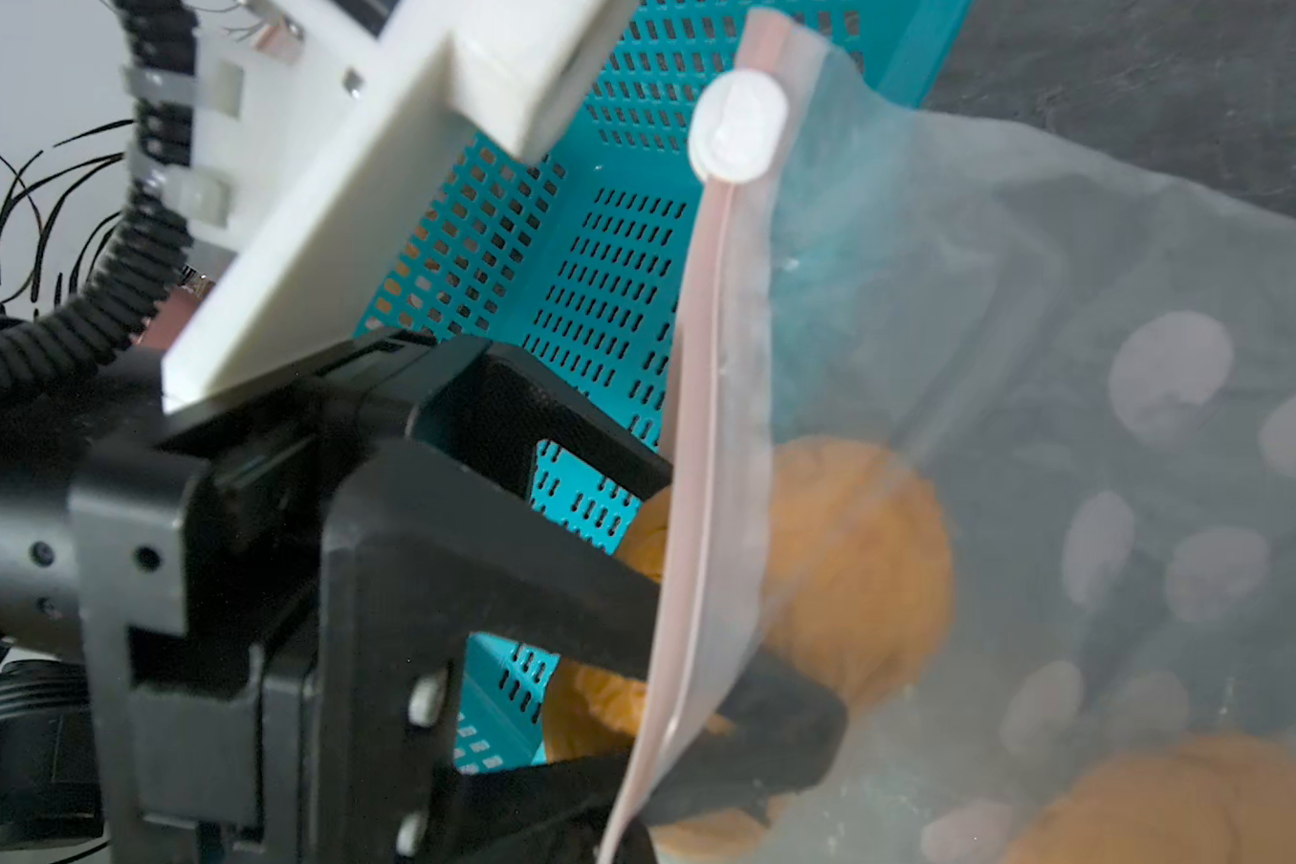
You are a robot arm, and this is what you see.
Q1. Ignore everything else; how wide is the white slider located at 740,126? (Unit: mm) Digits only.
A1. 14

Q2. Depth estimate for the white slider located at 740,126, please. (Unit: mm) Digits only.
A2. 99

